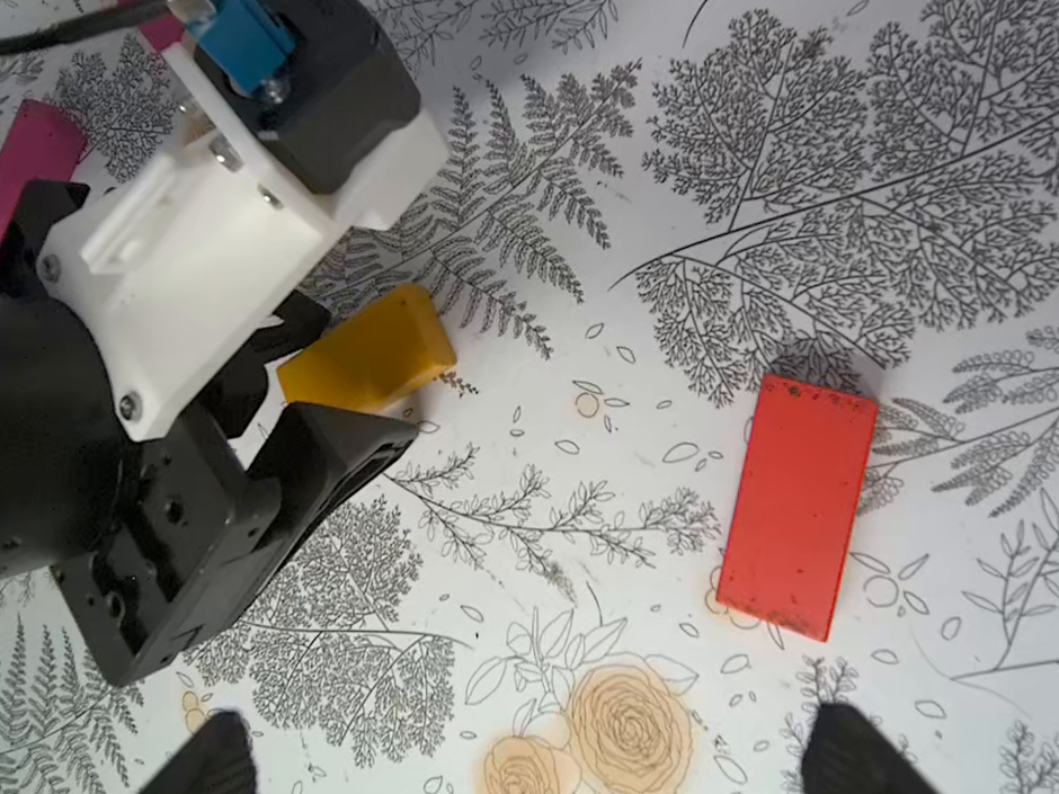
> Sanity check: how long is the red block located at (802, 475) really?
5.9 centimetres
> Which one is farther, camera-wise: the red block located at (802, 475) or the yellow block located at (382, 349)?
the yellow block
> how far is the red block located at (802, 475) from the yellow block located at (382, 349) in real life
13.5 centimetres
